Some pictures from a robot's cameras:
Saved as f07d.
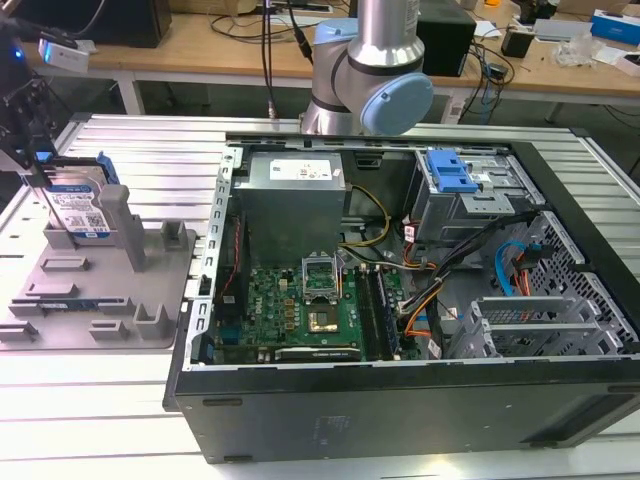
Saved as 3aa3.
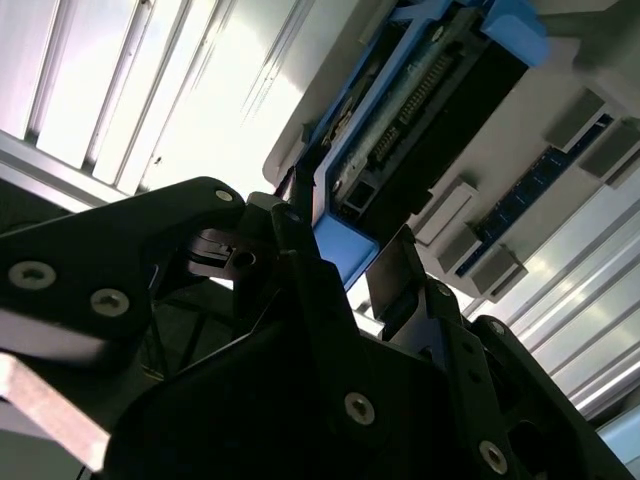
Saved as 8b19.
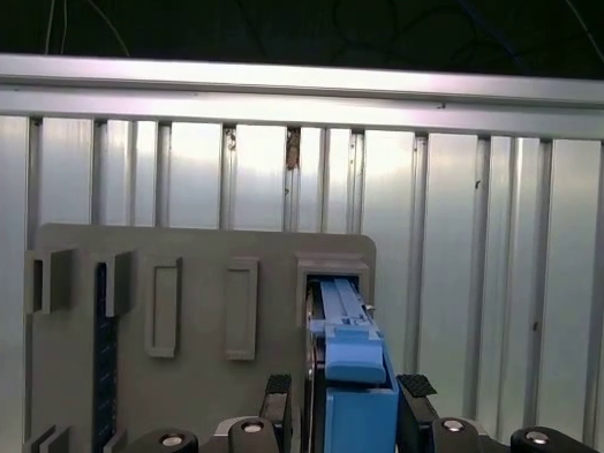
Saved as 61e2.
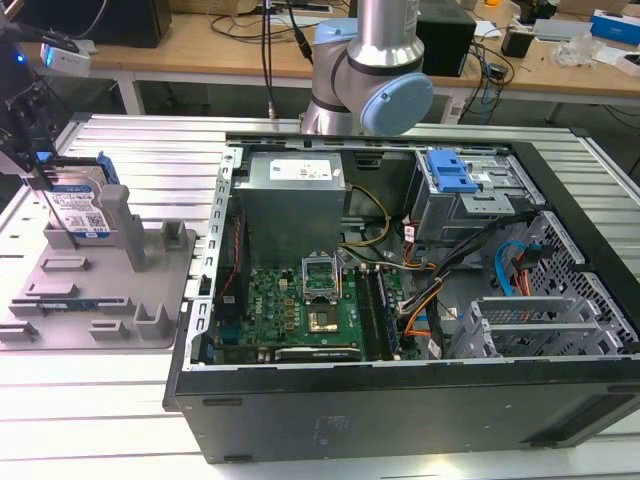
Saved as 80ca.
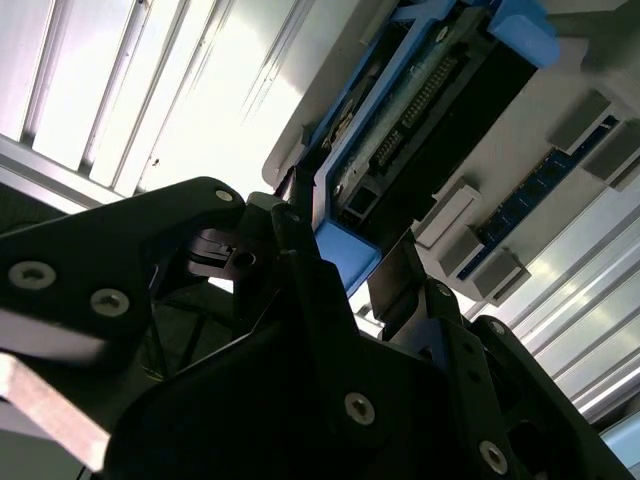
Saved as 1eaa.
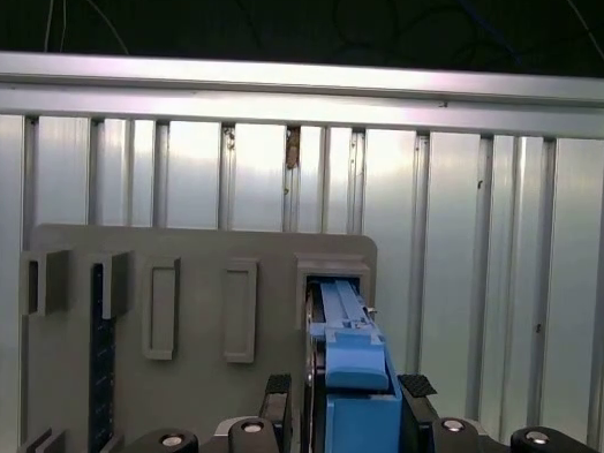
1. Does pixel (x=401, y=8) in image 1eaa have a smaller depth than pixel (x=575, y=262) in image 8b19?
No.
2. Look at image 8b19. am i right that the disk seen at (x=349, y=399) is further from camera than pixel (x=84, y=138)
No.
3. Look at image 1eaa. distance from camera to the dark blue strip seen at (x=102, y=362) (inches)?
10.4
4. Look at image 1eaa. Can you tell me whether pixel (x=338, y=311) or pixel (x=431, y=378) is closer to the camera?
pixel (x=338, y=311)
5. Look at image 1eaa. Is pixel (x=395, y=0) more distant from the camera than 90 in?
No.
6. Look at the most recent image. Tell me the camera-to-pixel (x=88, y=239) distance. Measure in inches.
10.8
